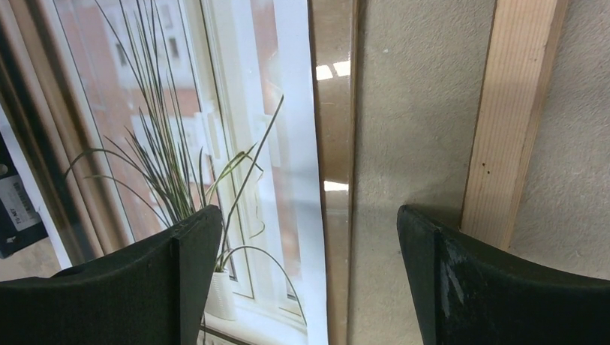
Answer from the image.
Between the spot at (289, 49) and the spot at (38, 96), the one lying at greater depth is the spot at (38, 96).
In camera coordinates, the spot at (485, 54) has a depth of 0.11 m.
Looking at the spot at (260, 330) and the spot at (320, 325), what sits nearer the lens is the spot at (320, 325).
The camera depth at the spot at (393, 253) is 0.16 m.
In the real scene, the spot at (485, 54) and the spot at (353, 115) are separated by 0.05 m, point to point.
The actual distance between the spot at (289, 49) and the spot at (393, 253) is close to 0.11 m.
